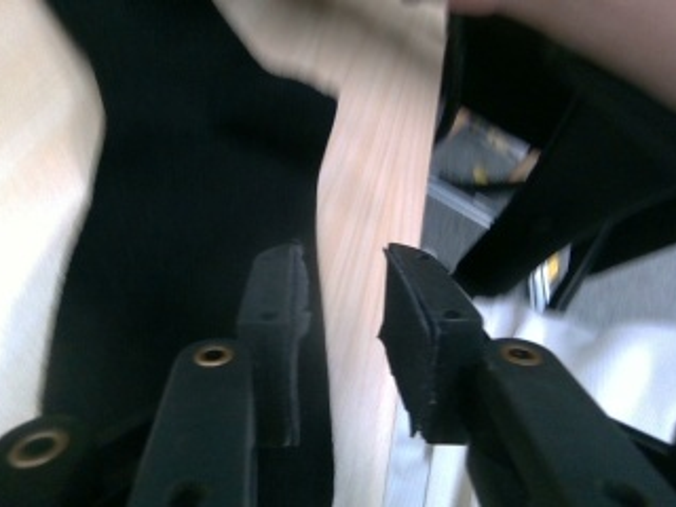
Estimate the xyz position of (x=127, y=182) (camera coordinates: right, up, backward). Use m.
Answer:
(-0.067, 0.023, -0.141)

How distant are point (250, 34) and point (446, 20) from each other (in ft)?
0.584

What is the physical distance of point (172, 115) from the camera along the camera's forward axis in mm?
160

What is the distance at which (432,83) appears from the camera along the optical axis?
27.4cm

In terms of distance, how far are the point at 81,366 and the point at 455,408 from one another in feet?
0.276

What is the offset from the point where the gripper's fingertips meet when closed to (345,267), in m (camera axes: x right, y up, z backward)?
(0.003, 0.002, -0.058)

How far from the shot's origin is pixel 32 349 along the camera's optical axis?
107 mm

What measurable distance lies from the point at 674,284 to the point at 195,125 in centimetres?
215.3

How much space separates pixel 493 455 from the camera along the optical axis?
69 millimetres

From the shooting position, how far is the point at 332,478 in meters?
0.131

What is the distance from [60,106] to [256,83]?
0.253 ft

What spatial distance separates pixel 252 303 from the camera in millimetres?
80

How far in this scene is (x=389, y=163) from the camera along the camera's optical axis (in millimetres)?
216

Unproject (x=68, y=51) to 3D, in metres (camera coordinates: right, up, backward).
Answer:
(-0.095, 0.071, -0.153)

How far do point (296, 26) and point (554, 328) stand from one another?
9.29 inches

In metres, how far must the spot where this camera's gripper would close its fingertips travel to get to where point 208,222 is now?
0.053

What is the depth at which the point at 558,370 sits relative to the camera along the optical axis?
7.0 centimetres

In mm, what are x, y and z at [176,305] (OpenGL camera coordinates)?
(-42, -13, -116)

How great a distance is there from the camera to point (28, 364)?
4.13 inches

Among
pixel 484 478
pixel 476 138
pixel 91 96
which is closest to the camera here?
pixel 484 478

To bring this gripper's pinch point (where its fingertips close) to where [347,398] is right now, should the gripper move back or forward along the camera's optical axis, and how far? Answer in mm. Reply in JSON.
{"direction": "forward", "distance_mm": 33}

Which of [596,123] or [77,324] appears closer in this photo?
[77,324]

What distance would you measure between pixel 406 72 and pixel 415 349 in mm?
219

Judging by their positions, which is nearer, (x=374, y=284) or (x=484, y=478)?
(x=484, y=478)

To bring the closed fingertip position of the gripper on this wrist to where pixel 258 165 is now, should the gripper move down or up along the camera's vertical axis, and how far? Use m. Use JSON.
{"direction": "up", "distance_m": 0.041}

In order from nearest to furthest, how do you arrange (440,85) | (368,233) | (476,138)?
(368,233) → (440,85) → (476,138)

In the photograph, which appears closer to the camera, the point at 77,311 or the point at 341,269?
the point at 77,311
